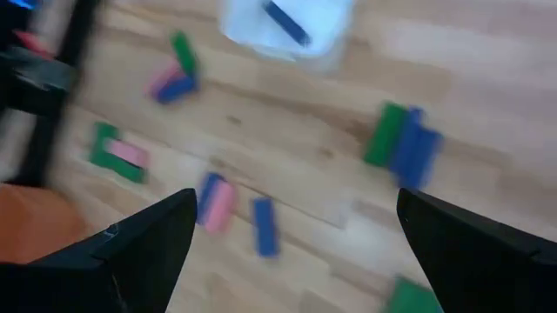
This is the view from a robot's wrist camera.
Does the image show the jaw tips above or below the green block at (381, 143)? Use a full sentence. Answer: The jaw tips appear below the green block at (381, 143) in the image.
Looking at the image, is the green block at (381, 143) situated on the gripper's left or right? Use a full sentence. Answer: Horizontally, the green block at (381, 143) is offset from the gripper to the right.
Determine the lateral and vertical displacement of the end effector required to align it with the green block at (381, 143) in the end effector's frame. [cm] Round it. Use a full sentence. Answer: Aligning the claw with the green block at (381, 143) in the gripper frame takes 11 cm to the right and 5 cm down.
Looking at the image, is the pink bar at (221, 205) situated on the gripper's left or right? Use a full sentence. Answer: Horizontally, the pink bar at (221, 205) is offset from the gripper to the left.
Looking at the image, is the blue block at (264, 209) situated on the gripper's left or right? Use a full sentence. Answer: Horizontally, the blue block at (264, 209) is offset from the gripper to the left.
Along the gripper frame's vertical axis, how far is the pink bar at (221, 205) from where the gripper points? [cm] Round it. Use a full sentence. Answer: The up/down offset of the pink bar at (221, 205) from the tool axis, in gripper coordinates, is 15 cm down.
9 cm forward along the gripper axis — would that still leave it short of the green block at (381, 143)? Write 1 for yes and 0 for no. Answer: 1
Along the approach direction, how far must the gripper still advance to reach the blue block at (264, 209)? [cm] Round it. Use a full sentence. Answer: For the fingertips to be even with the blue block at (264, 209), the arm must advance 23 cm.
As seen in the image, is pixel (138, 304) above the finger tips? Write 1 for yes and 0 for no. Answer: 0.
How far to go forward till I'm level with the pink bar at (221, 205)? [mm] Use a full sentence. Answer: Counting only the direction the gripper points, the pink bar at (221, 205) is ahead of the jaw tips by 248 mm.
